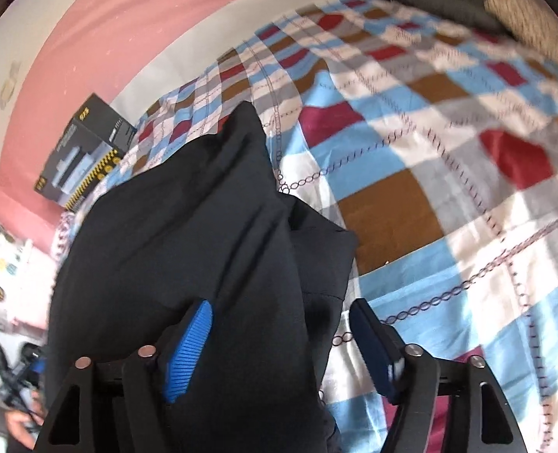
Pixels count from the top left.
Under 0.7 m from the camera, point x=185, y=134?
Yes
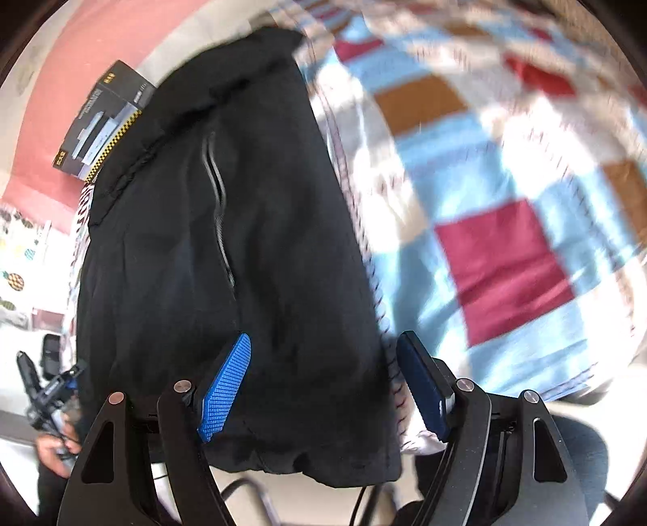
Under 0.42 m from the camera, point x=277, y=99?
Yes
